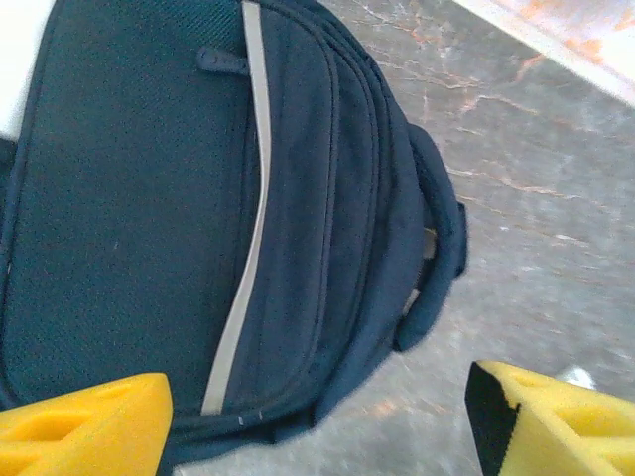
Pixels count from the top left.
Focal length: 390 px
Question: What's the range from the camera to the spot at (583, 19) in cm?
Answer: approx. 35.3 cm

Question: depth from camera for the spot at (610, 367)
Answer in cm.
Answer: approx. 32.8 cm

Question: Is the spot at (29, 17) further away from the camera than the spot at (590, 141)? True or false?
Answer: false

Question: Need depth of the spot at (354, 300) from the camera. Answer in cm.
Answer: approx. 21.7 cm

